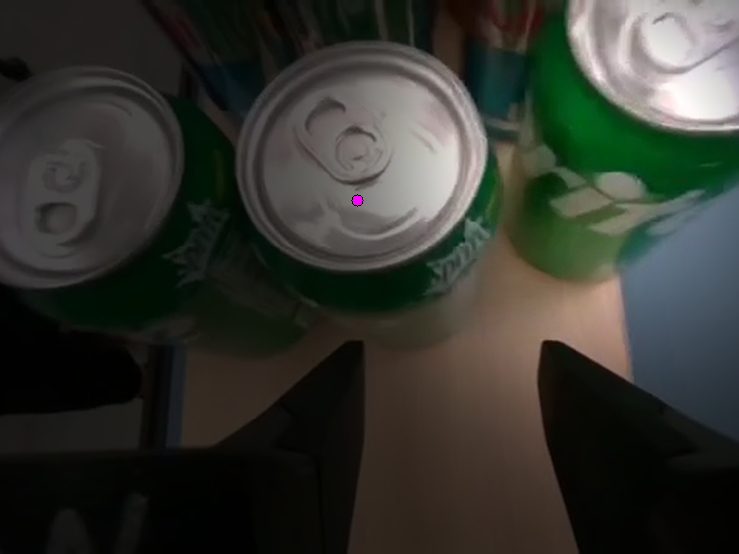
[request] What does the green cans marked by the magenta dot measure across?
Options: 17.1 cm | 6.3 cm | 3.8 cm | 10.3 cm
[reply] 6.3 cm
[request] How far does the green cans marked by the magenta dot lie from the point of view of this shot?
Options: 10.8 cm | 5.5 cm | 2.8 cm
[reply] 10.8 cm
